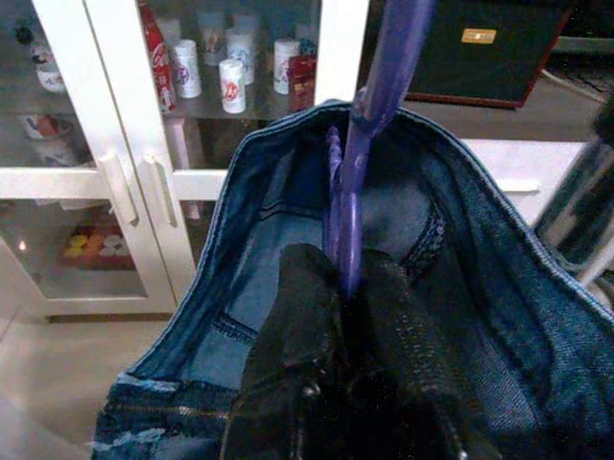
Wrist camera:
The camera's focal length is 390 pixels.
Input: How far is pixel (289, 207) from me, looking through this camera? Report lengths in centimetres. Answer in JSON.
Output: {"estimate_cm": 15.2}
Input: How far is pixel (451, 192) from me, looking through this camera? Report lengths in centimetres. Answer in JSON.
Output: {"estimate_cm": 12.1}
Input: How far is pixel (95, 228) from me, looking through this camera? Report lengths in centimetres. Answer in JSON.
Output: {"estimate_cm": 92.3}
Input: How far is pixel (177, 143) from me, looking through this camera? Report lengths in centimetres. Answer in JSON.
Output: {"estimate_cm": 65.0}
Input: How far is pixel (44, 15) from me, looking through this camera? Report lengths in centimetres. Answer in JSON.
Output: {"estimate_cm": 47.7}
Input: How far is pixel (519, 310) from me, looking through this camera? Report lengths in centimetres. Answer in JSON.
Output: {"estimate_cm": 11.4}
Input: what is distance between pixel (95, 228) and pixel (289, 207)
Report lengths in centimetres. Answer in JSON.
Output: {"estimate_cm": 91.7}
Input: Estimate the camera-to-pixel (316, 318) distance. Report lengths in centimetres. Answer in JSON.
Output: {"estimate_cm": 6.4}
